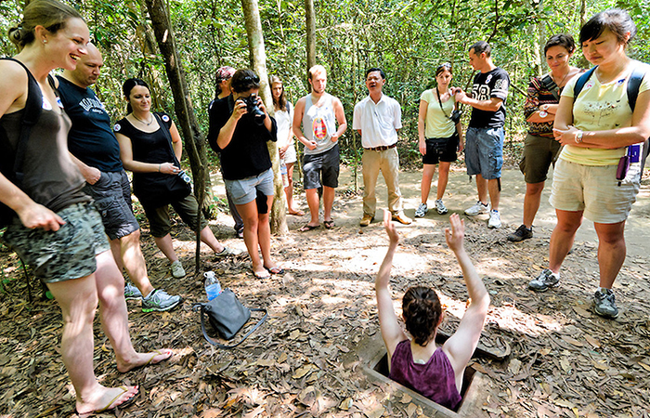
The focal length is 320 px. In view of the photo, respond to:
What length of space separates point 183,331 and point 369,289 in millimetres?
1655

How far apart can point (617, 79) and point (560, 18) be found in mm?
10766

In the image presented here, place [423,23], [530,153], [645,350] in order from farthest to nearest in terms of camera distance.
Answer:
[423,23]
[530,153]
[645,350]

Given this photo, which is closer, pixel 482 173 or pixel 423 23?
pixel 482 173

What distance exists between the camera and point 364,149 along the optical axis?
4902mm

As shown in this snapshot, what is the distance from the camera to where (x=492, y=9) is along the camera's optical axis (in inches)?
183

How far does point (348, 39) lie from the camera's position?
720 centimetres

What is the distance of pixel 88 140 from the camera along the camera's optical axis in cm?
260

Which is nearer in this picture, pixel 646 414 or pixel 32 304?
pixel 646 414

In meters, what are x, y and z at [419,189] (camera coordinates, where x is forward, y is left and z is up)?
(7.01, -2.04, 0.43)

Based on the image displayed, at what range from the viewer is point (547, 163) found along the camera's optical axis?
377 cm

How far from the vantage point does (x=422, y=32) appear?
28.9 ft

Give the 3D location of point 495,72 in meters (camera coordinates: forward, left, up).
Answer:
(4.14, -2.18, 1.74)

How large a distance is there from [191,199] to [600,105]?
3.78 m

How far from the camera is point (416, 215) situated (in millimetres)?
5109

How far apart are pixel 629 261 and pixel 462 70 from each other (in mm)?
7483

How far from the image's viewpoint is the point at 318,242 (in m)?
4.43

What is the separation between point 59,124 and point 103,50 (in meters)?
7.41

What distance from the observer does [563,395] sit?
2.01m

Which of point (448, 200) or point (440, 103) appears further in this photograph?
point (448, 200)

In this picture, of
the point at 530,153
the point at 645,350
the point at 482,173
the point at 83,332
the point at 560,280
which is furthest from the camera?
the point at 482,173

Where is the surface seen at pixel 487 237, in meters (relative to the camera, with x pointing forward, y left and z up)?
(4.20, -2.11, -0.37)

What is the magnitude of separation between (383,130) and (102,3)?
12.5 ft
